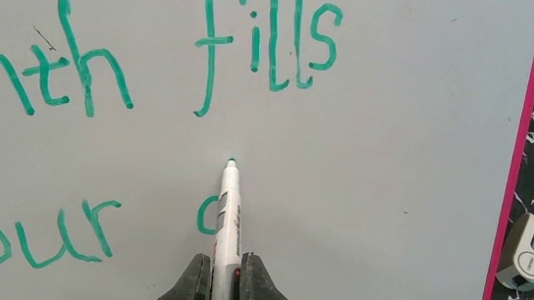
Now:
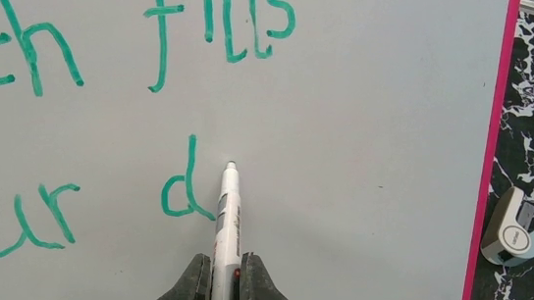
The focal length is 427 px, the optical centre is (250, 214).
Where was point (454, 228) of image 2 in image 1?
[475, 254]
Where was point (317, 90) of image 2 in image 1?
[352, 119]
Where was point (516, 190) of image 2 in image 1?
[531, 216]
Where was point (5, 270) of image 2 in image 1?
[43, 280]
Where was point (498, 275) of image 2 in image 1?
[511, 299]
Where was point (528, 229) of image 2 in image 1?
out of view
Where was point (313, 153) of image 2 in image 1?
[345, 178]
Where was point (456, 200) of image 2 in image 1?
[478, 227]
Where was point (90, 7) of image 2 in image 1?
[146, 36]
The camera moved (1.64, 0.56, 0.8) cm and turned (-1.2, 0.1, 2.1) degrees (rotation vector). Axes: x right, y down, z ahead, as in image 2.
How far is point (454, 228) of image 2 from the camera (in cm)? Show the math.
Same point in image 1: (475, 254)
Lens distortion: small
With the camera's turn undone = (475, 254) rotated by (1.2, -0.1, -2.1) degrees = (475, 237)
Disparity in x = 475 - 454 = 21 px
Pixels from centre = 475 - 250 = 225 px
Depth = (focal length * move right - pixels from centre * move ahead) / disparity = (427 * 1.64 - 225 * 0.8) / 21 = (700.28 - 180) / 21 = 520.28 / 21 = 24.8 cm
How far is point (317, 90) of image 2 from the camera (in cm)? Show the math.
Same point in image 1: (352, 119)
Lens distortion: small
With the camera's turn undone = (352, 119) rotated by (1.2, -0.1, -2.1) degrees = (348, 106)
Disparity in x = 348 - 317 = 31 px
Pixels from centre = 348 - 250 = 98 px
Depth = (focal length * move right - pixels from centre * move ahead) / disparity = (427 * 1.64 - 98 * 0.8) / 31 = (700.28 - 78.4) / 31 = 621.88 / 31 = 20.1 cm
